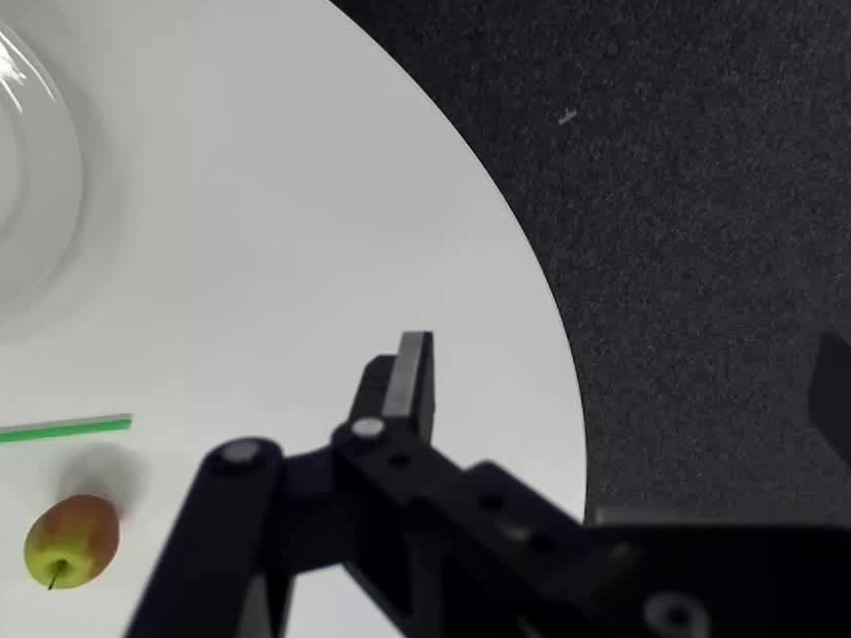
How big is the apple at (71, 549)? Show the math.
Actual size ≈ 6.9 cm
Opposite edges: (71, 497), (71, 587)
Size in pixels = 587 − 497 = 90 px
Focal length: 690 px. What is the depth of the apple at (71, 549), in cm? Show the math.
Depth = focal length × actual size / size in pixels = 690 × 6.9 / 90 = 52.9 cm
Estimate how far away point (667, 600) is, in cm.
7.2
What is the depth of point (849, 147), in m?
1.417
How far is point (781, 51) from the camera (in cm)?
132.7
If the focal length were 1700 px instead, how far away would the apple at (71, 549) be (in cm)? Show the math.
Depth = focal length × actual size / size in pixels = 1700 × 6.9 / 90 = 130.3 cm
